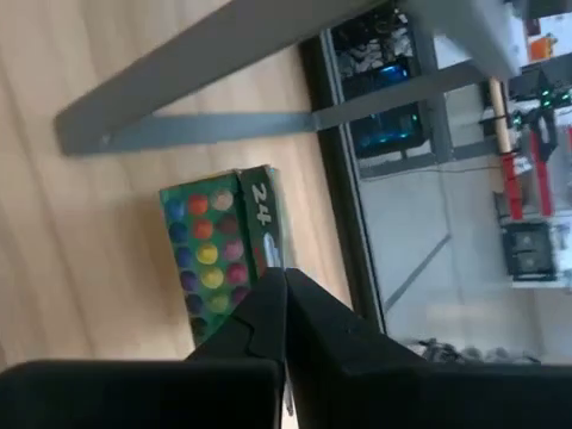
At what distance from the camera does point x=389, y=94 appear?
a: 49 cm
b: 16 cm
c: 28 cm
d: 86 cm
c
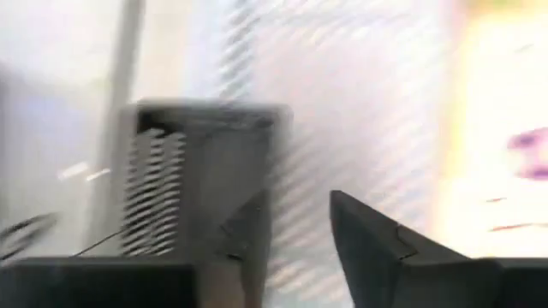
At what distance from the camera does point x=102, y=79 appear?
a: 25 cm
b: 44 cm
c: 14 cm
b
